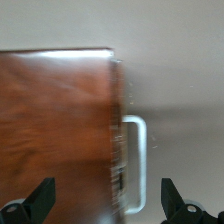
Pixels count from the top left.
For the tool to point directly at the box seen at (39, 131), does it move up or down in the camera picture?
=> up
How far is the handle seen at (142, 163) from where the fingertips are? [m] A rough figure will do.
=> 0.30
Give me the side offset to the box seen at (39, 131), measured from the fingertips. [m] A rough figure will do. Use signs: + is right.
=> -0.09
